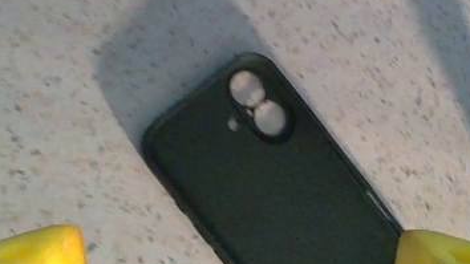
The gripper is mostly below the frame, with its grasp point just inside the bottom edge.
The forward offset of the black phone case seen at (x=286, y=214) from the gripper's fingertips along the approach axis is 4.3 inches.
The left-right offset of the black phone case seen at (x=286, y=214) with respect to the end effector is 0.8 inches right.
